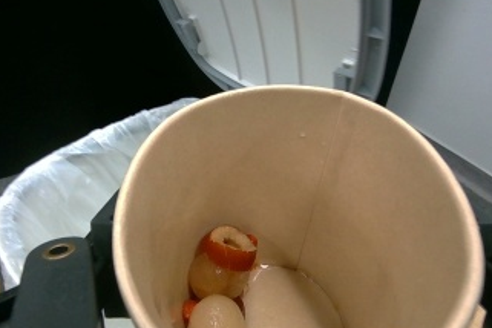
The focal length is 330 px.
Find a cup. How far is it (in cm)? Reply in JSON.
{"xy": [350, 184], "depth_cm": 11.0}
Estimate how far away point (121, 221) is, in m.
0.07
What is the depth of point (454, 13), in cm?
130.0
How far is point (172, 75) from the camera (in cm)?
122.0
